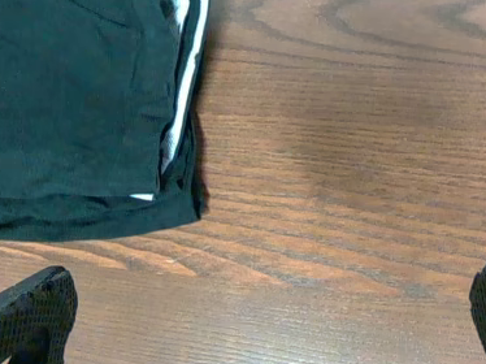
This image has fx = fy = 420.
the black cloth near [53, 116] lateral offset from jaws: 18.8 cm to the left
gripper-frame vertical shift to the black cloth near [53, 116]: 6.8 cm down
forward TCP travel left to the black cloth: 25.8 cm
